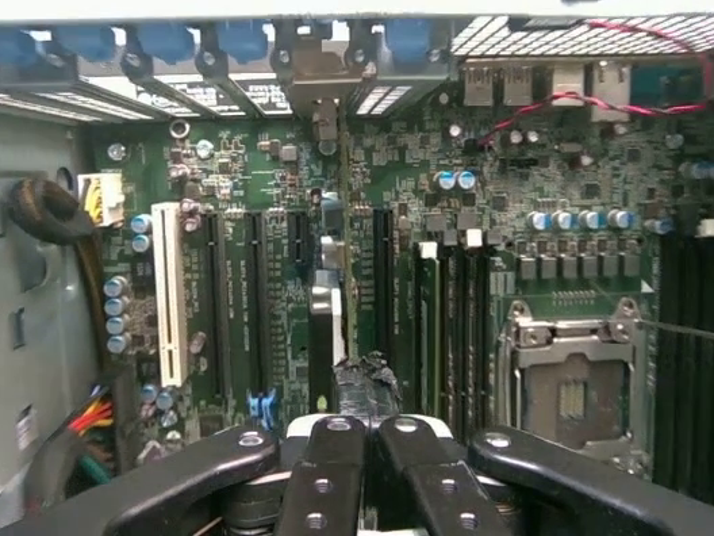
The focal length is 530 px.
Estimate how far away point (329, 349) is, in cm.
19.1
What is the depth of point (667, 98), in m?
0.258
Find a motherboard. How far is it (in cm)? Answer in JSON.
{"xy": [433, 241], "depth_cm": 26.0}
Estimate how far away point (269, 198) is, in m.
0.257
